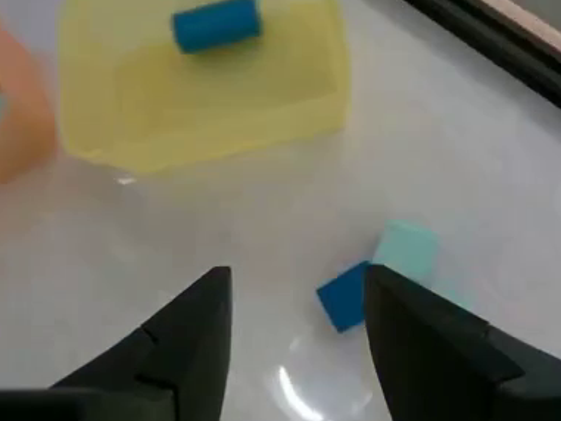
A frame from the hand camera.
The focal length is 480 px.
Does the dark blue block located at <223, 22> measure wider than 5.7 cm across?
No.

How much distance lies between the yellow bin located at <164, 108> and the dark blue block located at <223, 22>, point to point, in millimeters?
78 mm.

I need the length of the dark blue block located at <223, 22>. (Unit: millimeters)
62 mm.

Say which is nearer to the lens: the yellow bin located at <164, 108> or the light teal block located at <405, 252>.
The light teal block.

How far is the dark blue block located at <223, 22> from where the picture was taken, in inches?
13.4 in.

